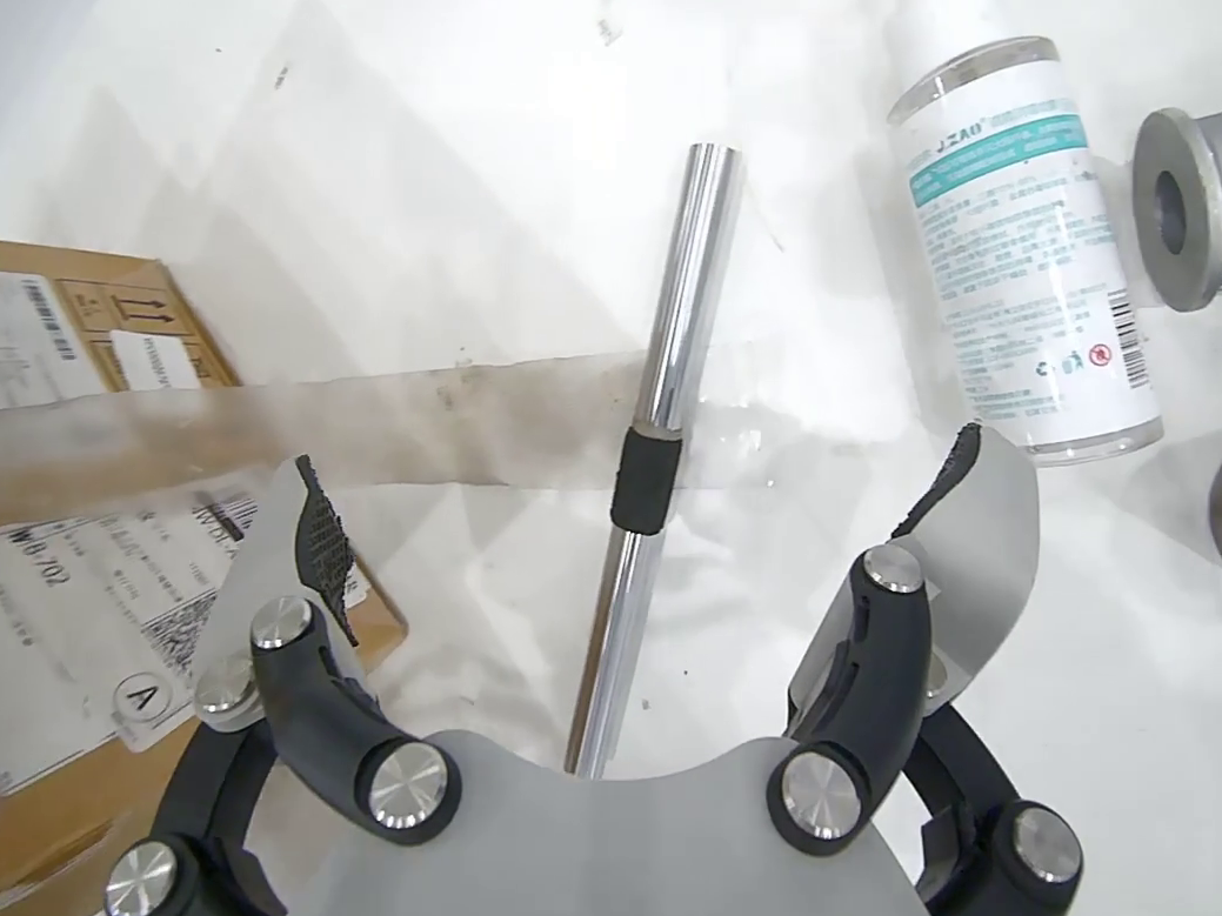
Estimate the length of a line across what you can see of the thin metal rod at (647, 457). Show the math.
Physical span ≈ 1.9 cm
Endpoints: (622, 452), (679, 465)
Span in pixels = √((679 − 622)² + (465 − 452)²) = 58 px
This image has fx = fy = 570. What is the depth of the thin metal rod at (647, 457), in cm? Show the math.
Distance from the camera = focal length × physical span / span in pixels = 570 × 1.9 / 58 = 18.7 cm
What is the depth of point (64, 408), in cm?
19.8
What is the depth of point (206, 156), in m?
0.27
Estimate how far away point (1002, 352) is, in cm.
12.6
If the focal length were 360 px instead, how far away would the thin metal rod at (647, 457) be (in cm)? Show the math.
Distance from the camera = focal length × physical span / span in pixels = 360 × 1.9 / 58 = 11.8 cm
